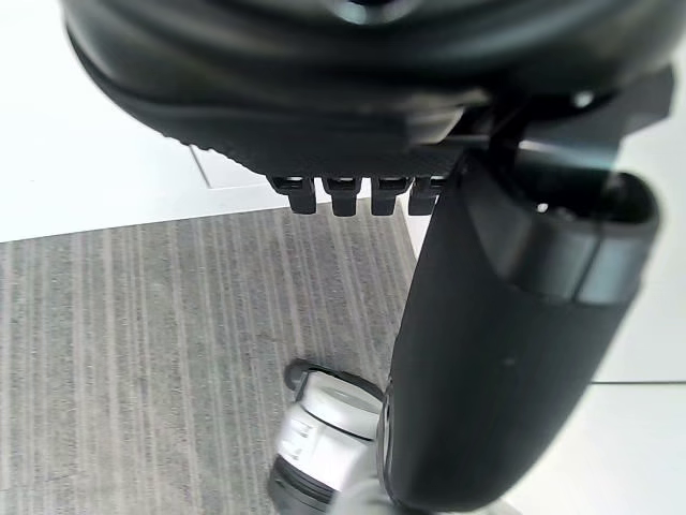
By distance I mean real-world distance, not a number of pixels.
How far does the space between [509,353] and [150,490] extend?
718 millimetres

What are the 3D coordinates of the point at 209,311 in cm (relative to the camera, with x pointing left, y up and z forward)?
(30.1, -7.8, 64.9)

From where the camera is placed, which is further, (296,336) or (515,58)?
(296,336)

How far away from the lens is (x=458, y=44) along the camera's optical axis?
0.039 meters

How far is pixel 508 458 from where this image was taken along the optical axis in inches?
2.44

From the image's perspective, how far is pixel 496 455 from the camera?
0.062 metres

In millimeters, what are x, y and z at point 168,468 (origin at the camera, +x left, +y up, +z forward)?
(333, -343, 562)

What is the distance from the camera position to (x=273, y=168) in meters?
0.068

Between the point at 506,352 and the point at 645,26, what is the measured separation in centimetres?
4.6

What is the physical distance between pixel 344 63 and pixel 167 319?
28.00 inches

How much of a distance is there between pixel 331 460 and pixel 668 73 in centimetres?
31.2

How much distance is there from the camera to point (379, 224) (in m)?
0.752

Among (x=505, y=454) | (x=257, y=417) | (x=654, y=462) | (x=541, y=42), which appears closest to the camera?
(x=541, y=42)

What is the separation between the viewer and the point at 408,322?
72 millimetres

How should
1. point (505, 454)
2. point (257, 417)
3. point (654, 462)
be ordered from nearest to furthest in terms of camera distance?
point (505, 454) < point (654, 462) < point (257, 417)

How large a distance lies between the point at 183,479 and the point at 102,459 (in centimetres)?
14.1

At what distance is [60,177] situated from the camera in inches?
20.08

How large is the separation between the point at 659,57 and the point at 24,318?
88.6 cm

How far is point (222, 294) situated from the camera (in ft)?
2.169

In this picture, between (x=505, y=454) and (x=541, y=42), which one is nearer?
(x=541, y=42)

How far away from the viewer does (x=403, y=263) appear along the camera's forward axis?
0.731 meters

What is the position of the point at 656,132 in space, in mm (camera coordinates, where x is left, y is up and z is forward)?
(-233, 110, 248)
